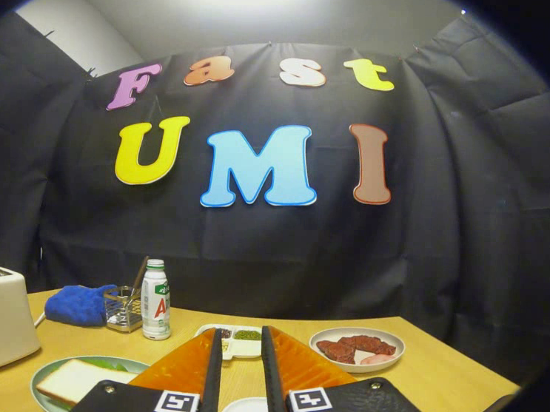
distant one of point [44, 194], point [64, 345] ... point [44, 194]
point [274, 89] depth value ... 31.2 inches
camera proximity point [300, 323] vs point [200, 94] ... point [300, 323]
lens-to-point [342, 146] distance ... 28.7 inches
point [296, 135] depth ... 28.9 inches
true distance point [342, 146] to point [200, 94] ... 22.9 inches
